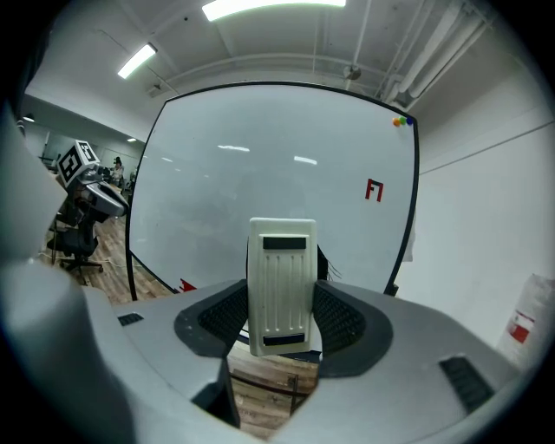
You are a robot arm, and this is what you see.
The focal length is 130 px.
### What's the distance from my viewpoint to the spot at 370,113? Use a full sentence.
Along the camera's viewing axis, the spot at 370,113 is 30.2 centimeters out.

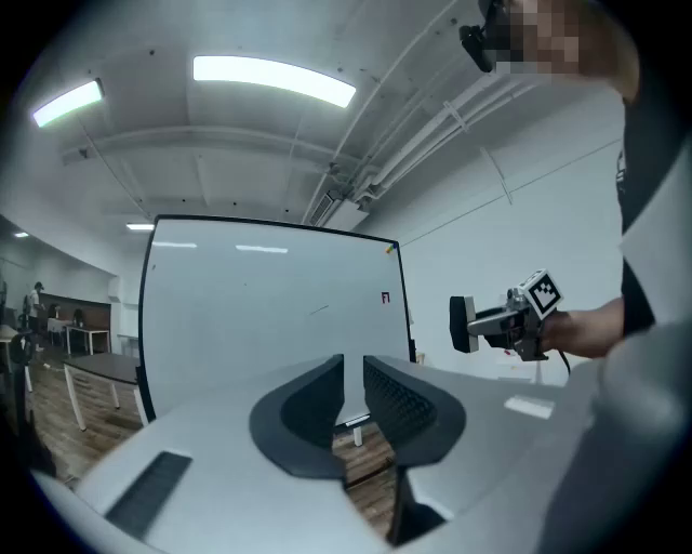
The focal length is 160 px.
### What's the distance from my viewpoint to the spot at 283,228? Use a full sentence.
Along the camera's viewing axis, the spot at 283,228 is 66.4 centimeters out.

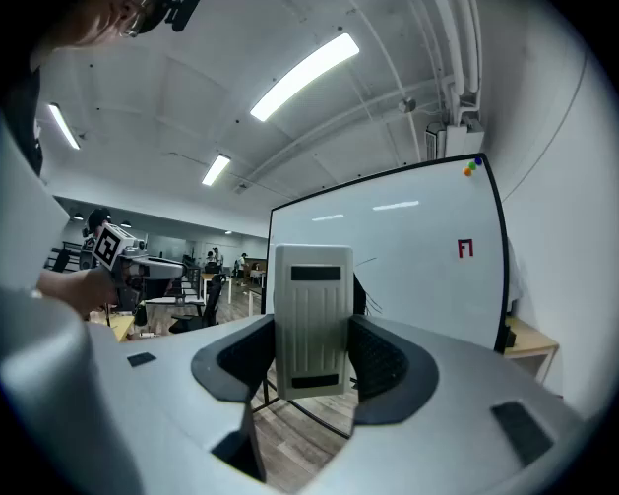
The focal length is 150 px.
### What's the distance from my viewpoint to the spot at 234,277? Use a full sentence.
Along the camera's viewing axis, the spot at 234,277 is 520.9 centimeters out.

